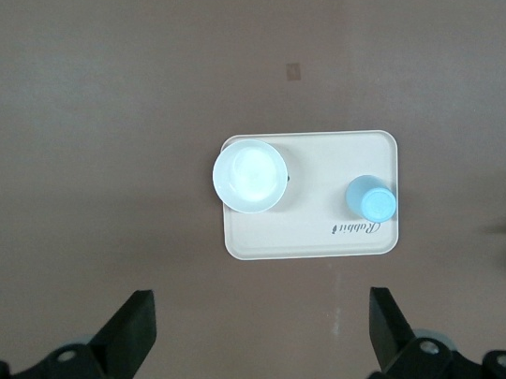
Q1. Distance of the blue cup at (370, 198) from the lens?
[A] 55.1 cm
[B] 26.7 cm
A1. [A]

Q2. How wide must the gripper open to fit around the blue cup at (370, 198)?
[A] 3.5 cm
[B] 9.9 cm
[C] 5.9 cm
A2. [C]

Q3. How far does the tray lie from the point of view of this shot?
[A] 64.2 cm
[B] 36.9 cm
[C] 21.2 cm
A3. [A]

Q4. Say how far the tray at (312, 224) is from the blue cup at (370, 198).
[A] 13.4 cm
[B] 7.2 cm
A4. [A]

